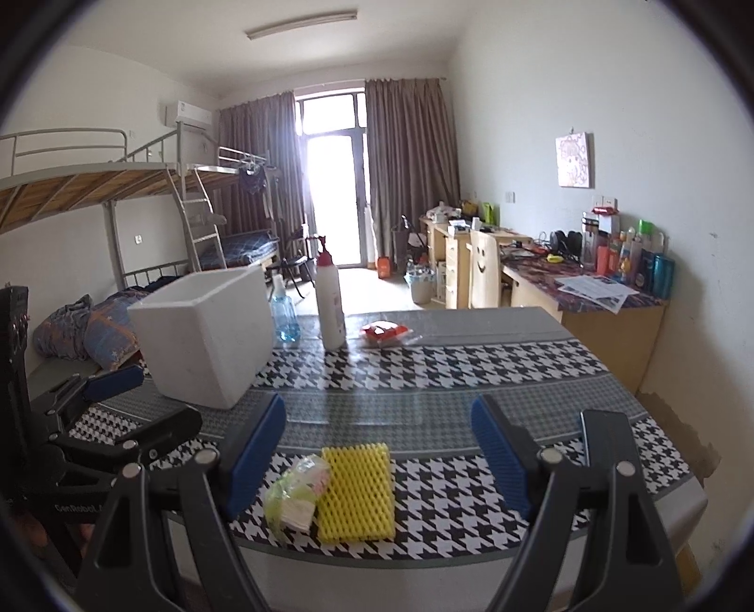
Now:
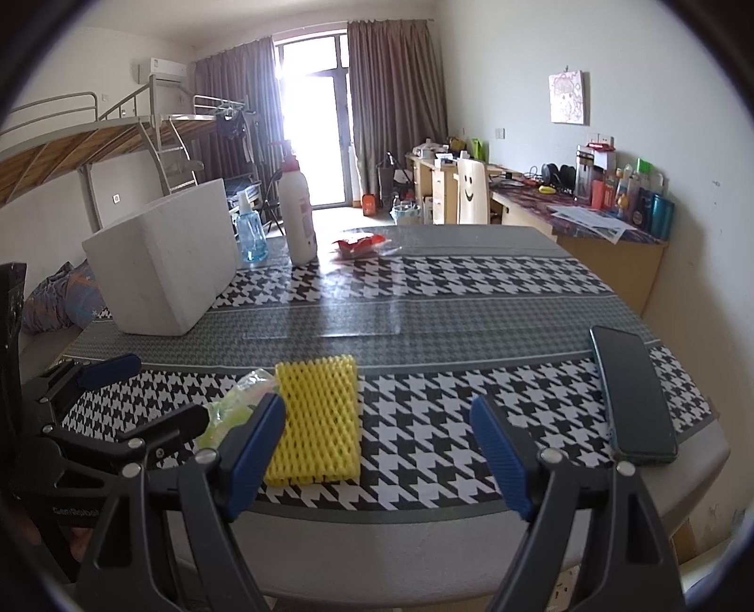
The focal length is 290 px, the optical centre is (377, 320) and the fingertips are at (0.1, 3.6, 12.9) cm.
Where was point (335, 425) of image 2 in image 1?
[375, 499]
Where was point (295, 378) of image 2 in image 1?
[340, 460]
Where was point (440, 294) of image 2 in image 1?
[456, 386]
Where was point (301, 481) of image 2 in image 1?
[349, 539]
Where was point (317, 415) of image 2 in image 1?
[360, 491]
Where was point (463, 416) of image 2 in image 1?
[472, 491]
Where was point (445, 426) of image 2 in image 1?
[457, 499]
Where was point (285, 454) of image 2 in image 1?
[337, 520]
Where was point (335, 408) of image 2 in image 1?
[374, 486]
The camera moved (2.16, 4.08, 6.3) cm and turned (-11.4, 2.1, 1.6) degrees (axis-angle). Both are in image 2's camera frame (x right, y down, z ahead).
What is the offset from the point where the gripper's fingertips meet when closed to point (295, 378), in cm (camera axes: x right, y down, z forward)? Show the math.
In image 1: (340, 460)
Lens distortion: small
With the camera's turn undone = (340, 460) rotated by (11.4, -2.1, -1.6) degrees = (335, 396)
Parallax in x = 335 - 295 = 40 px
Pixels from centre = 335 - 377 = -42 px
Depth = (focal length · move right - pixels from centre · move ahead) / parallax = (290 · 2.16 - (-42) · 6.3) / 40 = (626.4 - (-264.6)) / 40 = 891 / 40 = 22.3 cm
Right of the camera ≈ -6.6 cm
Down from the camera ≈ 4.6 cm
Offset = (right, down, depth) - fingertips = (-6.6, 4.6, 22.3) - (0.1, 3.6, 12.9) = (-6.7, 1.0, 9.4) cm
Would closing now pinch that exact spot? no
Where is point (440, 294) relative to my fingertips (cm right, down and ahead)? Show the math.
In image 1: (456, 386)
Lens distortion: too large to triangulate
Depth ≈ 33.6 cm
Right of the camera ≈ 7.5 cm
Down from the camera ≈ -3.1 cm
Offset = (right, down, depth) - fingertips = (7.5, -3.1, 33.6) - (0.1, 3.6, 12.9) = (7.4, -6.7, 20.7) cm
Would closing now pinch that exact spot? no
